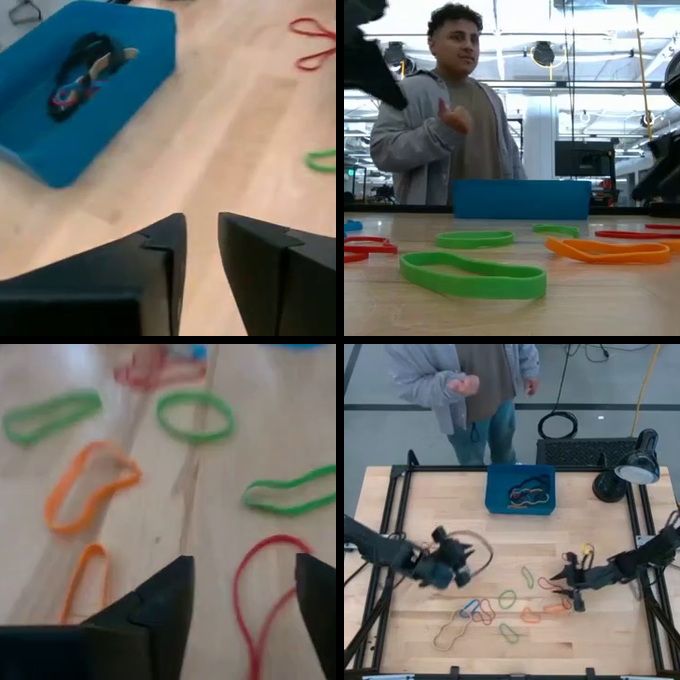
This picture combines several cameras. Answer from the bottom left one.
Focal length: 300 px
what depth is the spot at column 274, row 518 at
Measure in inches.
6.5 inches
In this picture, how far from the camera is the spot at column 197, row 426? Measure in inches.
8.8 inches
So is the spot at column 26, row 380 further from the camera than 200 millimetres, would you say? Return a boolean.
true
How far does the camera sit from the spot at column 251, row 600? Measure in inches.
5.4 inches
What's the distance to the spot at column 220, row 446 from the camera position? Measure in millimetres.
206 millimetres
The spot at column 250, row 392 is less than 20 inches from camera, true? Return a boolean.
true
